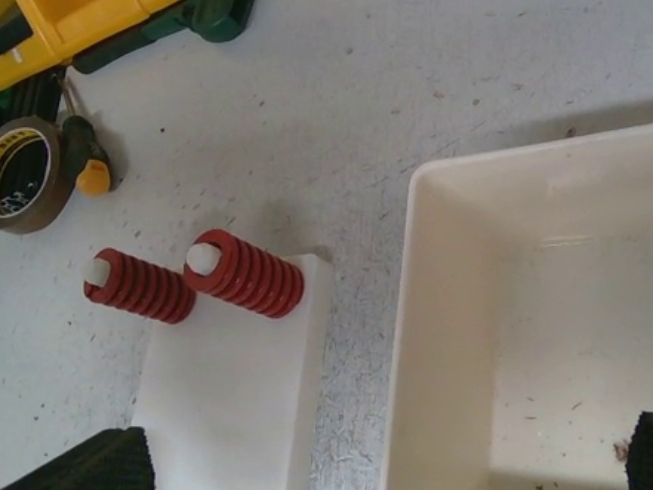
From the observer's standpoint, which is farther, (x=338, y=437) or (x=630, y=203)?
(x=338, y=437)

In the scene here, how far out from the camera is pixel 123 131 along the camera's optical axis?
19.00 inches

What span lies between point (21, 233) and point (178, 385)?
26.3cm

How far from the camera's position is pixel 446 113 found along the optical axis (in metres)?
0.296

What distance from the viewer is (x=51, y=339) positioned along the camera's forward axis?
1.453 feet

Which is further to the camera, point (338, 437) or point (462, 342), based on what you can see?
point (338, 437)

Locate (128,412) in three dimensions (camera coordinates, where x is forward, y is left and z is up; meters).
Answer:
(0.365, 0.123, -0.104)

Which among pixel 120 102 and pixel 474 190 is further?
pixel 120 102

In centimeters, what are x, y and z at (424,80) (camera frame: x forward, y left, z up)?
(31.3, -5.4, 9.0)

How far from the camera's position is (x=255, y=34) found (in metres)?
0.419

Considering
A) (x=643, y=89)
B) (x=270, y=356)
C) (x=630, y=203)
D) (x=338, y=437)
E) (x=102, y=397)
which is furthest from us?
(x=102, y=397)

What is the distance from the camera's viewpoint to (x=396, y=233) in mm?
290

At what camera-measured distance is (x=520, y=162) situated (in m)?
0.186

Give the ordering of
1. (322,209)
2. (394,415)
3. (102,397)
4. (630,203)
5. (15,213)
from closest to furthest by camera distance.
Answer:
(394,415) < (630,203) < (322,209) < (102,397) < (15,213)

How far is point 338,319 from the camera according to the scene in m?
0.293

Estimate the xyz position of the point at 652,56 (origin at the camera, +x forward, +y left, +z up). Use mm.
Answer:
(240, -143, 82)

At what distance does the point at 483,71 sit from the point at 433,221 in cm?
12.5

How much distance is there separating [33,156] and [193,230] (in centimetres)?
23.2

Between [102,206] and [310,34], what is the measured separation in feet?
0.695

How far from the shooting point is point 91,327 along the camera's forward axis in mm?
418

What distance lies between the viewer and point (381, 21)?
34.8 centimetres

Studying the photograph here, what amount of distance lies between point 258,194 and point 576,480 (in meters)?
0.238

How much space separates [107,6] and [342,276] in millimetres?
331
